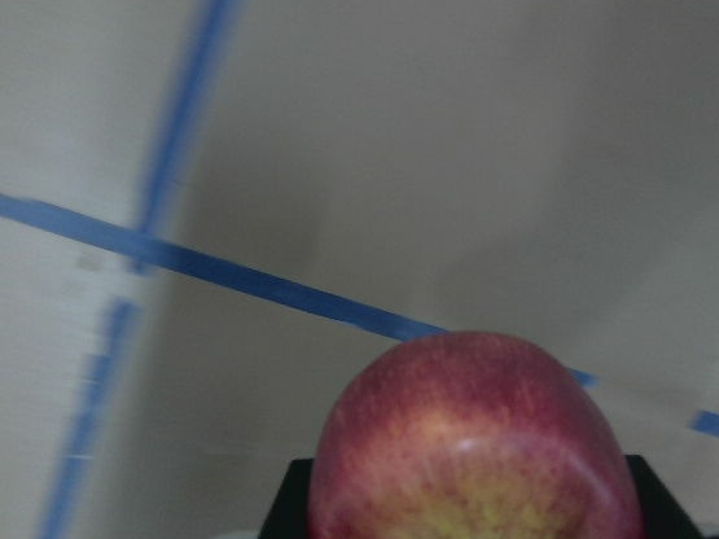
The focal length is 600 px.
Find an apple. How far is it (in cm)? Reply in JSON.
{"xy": [468, 458], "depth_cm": 11.2}
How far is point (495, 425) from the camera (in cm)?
11.5
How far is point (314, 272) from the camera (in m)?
0.224
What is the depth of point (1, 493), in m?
0.239
